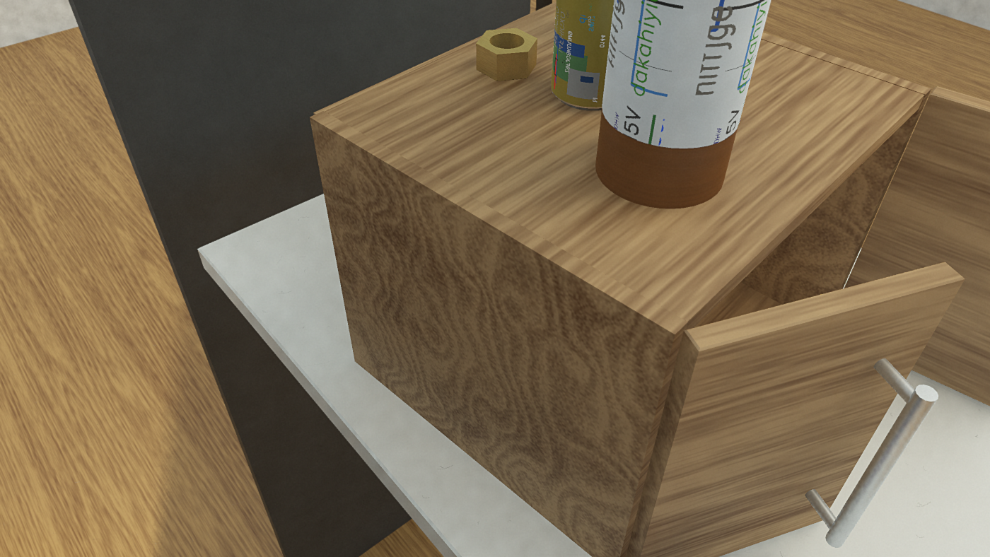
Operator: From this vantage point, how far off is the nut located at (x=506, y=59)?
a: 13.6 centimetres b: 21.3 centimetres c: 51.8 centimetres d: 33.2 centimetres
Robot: c: 51.8 centimetres
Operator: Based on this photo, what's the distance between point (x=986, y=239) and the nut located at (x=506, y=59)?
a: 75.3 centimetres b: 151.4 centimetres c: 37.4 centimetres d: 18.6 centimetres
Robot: c: 37.4 centimetres
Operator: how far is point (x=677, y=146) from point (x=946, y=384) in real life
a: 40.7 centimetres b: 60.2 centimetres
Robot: a: 40.7 centimetres
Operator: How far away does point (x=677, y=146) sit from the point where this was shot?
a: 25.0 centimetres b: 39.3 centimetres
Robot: b: 39.3 centimetres
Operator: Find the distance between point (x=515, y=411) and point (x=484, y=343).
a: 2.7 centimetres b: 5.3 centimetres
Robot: b: 5.3 centimetres
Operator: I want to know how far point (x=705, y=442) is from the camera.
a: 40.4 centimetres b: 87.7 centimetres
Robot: a: 40.4 centimetres
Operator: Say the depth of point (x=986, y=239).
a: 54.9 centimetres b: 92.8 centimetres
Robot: a: 54.9 centimetres
